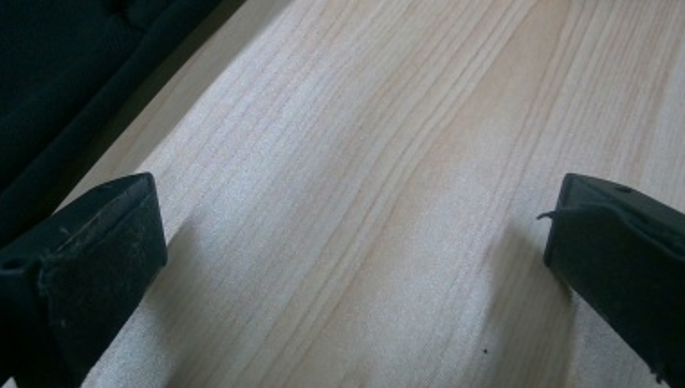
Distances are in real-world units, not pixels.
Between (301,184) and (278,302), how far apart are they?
3.1cm

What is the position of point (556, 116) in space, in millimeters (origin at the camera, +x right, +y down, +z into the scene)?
(62, -22, 115)

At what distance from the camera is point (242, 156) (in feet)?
0.346

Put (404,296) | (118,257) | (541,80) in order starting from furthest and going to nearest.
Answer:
1. (541,80)
2. (404,296)
3. (118,257)

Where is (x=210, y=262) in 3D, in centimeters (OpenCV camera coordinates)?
(-3.2, 1.7, 9.4)

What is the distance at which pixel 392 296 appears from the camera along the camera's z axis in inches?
3.67

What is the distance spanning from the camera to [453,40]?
12.5 centimetres

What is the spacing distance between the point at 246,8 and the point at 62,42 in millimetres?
55

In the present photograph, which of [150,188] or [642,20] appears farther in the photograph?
[642,20]

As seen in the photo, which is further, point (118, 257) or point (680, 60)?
point (680, 60)

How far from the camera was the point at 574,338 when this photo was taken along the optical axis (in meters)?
0.092

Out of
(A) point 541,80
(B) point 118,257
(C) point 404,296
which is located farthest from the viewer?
(A) point 541,80

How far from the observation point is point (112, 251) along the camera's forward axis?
0.215 feet

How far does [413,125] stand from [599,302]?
0.061 m

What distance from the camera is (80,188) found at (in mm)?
91

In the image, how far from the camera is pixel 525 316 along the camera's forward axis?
9.3 centimetres

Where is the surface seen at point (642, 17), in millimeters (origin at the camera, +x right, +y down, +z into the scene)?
(98, -58, 132)

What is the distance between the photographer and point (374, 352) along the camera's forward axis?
0.088 meters

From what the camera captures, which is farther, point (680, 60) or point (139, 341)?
point (680, 60)

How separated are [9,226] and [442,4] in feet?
0.450

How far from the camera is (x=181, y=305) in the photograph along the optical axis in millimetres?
90

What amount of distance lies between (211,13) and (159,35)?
0.065 ft

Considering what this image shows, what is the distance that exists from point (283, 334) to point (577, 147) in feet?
0.309
